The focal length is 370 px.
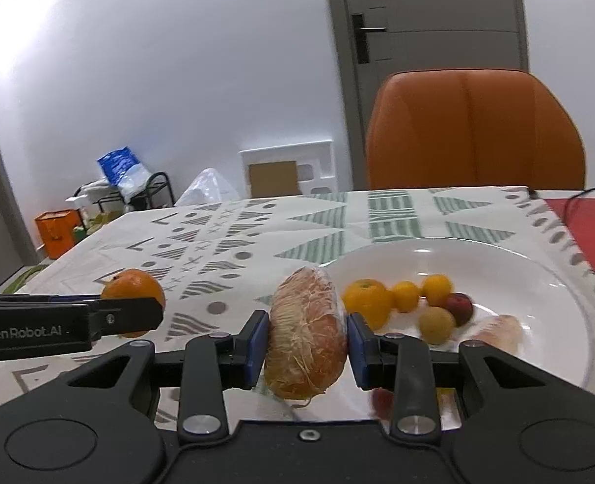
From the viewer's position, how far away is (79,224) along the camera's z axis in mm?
2101

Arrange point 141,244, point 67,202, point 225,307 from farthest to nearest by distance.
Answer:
point 67,202 → point 141,244 → point 225,307

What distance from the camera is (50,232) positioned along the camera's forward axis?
2181 mm

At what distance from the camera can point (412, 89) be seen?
66.4 centimetres

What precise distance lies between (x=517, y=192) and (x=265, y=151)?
1.423 metres

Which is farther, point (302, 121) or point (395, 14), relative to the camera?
point (302, 121)

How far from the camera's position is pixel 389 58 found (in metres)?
1.430

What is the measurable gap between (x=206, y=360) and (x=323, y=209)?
1.334 ft

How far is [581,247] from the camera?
11.91 inches

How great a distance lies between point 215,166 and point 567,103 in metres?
1.659

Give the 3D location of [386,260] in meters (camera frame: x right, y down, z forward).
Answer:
(0.071, 0.015, 0.289)

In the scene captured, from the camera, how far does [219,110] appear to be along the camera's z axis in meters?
1.708

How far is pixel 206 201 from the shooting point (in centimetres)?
167.7

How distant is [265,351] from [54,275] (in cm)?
46.5

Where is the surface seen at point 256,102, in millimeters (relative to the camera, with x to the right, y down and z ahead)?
(-201, -664, 1657)

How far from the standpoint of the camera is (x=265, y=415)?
0.210m

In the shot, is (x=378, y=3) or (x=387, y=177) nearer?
(x=387, y=177)

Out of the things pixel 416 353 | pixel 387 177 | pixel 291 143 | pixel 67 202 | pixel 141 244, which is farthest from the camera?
pixel 67 202

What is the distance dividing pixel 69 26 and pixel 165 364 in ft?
7.920

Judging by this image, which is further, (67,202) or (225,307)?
(67,202)

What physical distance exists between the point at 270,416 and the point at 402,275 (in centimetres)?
14.9

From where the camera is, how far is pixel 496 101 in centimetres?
64.4

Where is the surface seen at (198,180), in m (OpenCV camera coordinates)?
(-0.478, -0.293, 1.708)
